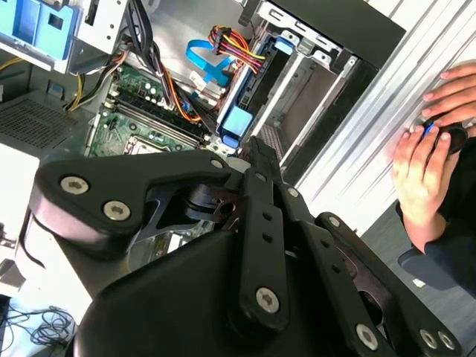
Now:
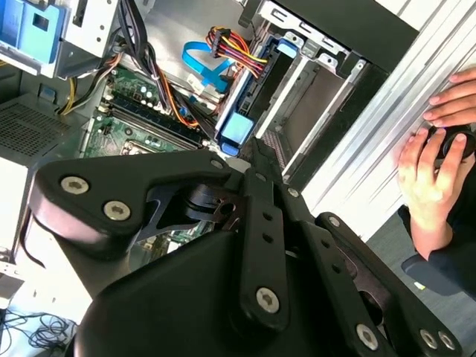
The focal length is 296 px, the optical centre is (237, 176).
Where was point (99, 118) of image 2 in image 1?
[105, 114]
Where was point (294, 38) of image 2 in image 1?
[291, 36]
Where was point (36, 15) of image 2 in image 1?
[51, 15]
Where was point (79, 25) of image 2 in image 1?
[91, 24]
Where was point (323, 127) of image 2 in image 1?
[318, 120]
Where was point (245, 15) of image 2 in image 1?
[245, 15]
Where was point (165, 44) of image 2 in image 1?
[168, 43]
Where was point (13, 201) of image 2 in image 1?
[25, 191]
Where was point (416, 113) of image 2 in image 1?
[409, 109]
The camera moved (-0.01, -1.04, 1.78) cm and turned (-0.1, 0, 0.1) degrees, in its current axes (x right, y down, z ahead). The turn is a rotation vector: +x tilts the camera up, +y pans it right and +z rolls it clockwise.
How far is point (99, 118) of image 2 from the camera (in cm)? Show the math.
In image 1: (105, 114)
Lens distortion: small
Without the rotation = (105, 114) rotated by (0.1, 0, -0.1) degrees = (105, 114)
Shift in x = 105 − 99 = 6 px, too small to triangulate
Depth by eye ≈ 41.9 cm
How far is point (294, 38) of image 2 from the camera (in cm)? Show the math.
In image 1: (291, 36)
Lens distortion: small
Without the rotation = (291, 36) rotated by (0.1, 0, -0.1) degrees = (291, 35)
Shift in x = 291 − 294 = -3 px, too small to triangulate
Depth by eye ≈ 24.1 cm
